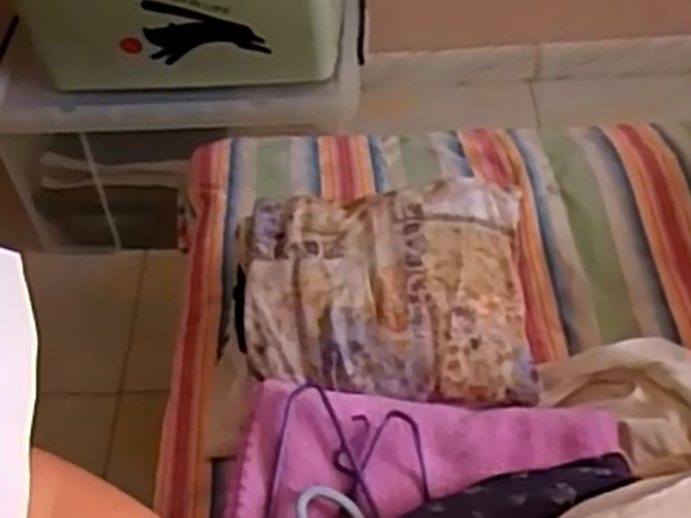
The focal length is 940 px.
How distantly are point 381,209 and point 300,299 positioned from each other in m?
0.130

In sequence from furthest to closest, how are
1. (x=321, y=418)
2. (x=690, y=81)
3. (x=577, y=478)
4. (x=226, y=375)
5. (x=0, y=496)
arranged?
(x=690, y=81) → (x=226, y=375) → (x=321, y=418) → (x=577, y=478) → (x=0, y=496)

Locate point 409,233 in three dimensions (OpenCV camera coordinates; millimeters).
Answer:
(63, -26, 943)

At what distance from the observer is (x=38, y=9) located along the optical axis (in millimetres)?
1466

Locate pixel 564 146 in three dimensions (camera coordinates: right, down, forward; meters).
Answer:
(0.278, -0.145, 1.214)

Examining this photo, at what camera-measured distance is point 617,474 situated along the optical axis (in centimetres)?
76.9

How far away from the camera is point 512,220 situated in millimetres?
977

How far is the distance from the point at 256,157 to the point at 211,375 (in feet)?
1.129

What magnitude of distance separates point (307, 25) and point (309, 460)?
0.809 meters

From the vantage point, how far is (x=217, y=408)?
0.951 m

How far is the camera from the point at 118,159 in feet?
5.238

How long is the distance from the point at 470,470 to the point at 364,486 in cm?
9.5

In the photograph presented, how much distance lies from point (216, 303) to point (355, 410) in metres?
0.260

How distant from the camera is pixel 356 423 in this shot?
853mm

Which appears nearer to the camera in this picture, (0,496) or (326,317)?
(0,496)

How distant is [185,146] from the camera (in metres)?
1.543

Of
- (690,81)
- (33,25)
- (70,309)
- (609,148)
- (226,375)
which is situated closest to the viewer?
(226,375)

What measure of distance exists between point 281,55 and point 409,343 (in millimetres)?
738

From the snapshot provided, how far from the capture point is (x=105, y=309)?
5.981 feet

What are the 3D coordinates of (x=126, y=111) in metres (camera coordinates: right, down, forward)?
(-0.363, -0.246, 1.534)

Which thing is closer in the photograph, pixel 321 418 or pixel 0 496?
pixel 0 496

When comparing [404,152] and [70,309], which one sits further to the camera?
[70,309]

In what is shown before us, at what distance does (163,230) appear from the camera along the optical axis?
5.793 ft
